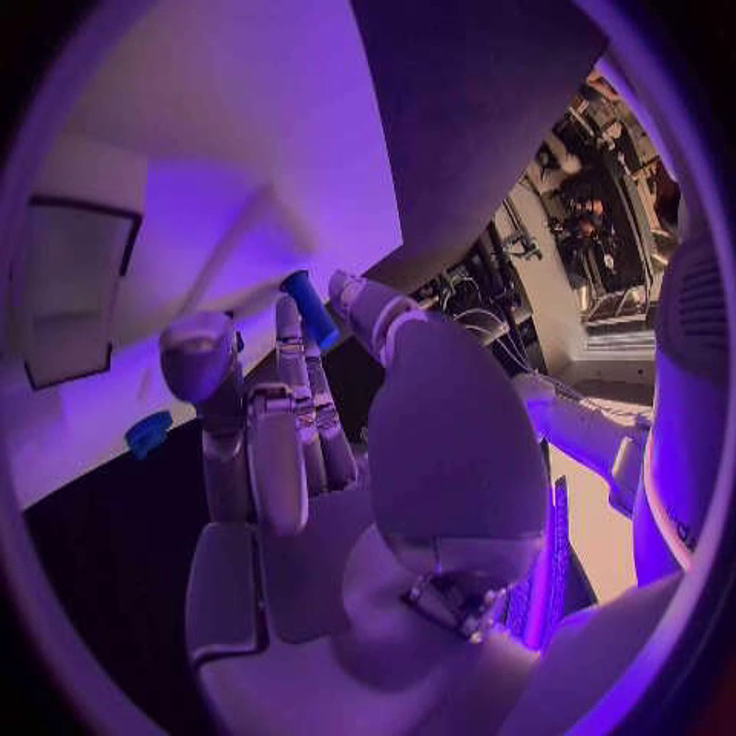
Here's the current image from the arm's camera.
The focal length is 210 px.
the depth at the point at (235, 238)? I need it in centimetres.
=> about 7.3 cm
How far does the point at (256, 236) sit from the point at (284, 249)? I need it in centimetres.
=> about 2.2 cm
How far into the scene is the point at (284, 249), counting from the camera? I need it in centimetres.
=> about 10.2 cm
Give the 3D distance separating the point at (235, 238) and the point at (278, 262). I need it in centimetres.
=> about 3.5 cm
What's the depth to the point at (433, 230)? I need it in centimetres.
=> about 22.1 cm
